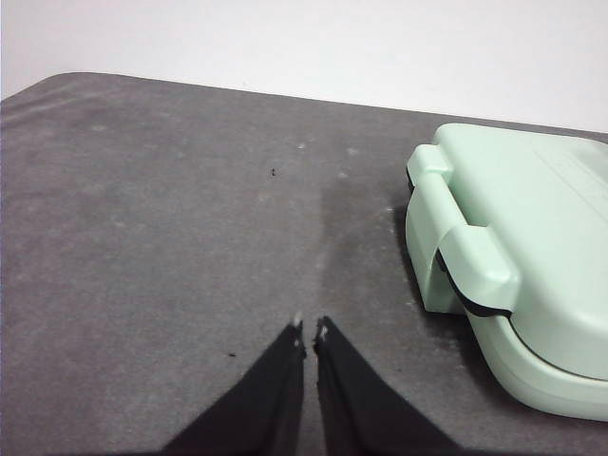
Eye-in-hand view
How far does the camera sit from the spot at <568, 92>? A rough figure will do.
69 centimetres
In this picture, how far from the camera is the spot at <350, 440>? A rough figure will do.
7 centimetres
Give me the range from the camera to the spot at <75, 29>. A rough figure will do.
64 centimetres
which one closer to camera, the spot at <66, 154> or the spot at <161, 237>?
the spot at <161, 237>
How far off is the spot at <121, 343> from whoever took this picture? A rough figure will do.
26 centimetres
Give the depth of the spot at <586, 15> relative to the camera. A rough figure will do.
63 centimetres
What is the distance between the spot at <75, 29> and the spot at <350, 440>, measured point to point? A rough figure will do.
75 centimetres
